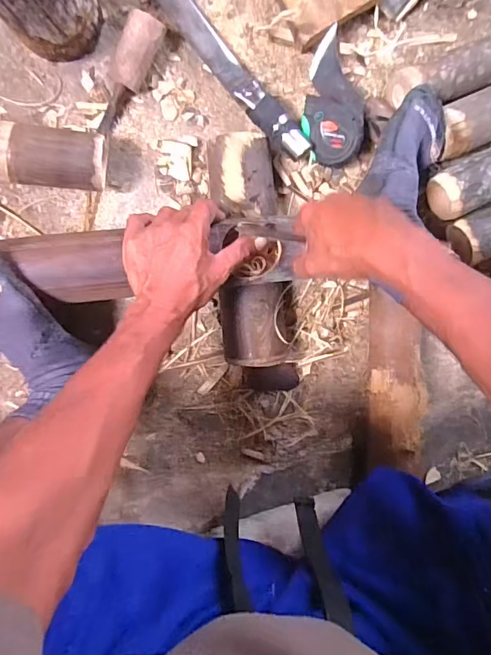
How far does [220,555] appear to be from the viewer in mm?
453

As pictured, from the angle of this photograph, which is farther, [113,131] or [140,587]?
[113,131]

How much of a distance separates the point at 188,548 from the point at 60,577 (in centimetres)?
17.3

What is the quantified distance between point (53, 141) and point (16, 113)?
10.2cm

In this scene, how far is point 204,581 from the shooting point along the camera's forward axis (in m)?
0.434

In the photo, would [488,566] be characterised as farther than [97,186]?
No

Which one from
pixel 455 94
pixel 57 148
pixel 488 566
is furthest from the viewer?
pixel 455 94

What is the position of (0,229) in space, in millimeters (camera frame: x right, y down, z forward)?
(-295, -120, 563)

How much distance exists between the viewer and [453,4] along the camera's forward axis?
0.572 m

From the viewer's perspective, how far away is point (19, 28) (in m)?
0.465

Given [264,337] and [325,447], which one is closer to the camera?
[264,337]

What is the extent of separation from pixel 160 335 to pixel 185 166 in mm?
254

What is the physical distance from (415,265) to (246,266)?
24.1cm

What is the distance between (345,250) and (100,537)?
335 mm

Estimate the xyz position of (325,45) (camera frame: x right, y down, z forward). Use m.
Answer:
(0.098, -0.345, 0.537)

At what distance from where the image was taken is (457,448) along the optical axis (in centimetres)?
65.2

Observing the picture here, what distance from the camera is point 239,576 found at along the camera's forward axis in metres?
0.432

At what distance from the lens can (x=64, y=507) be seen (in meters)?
0.322

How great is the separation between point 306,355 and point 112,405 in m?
0.315

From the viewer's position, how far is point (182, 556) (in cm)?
45.0

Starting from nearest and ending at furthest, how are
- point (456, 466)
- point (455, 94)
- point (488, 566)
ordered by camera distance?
point (488, 566)
point (455, 94)
point (456, 466)

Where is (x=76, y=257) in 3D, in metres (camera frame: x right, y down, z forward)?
(-0.177, -0.075, 0.491)

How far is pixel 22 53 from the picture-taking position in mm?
538
